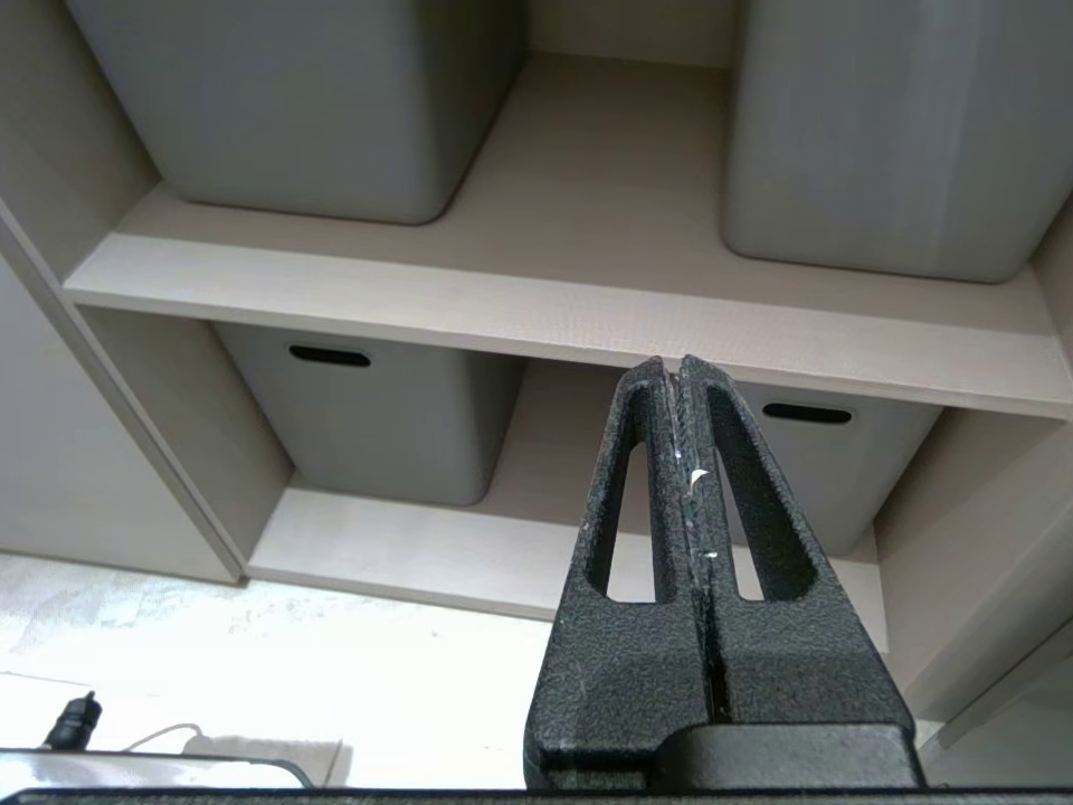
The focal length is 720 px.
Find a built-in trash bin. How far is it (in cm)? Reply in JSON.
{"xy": [311, 107], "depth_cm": 49.2}
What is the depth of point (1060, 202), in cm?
47.6
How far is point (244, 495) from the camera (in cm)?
77.8
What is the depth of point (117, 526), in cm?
75.6
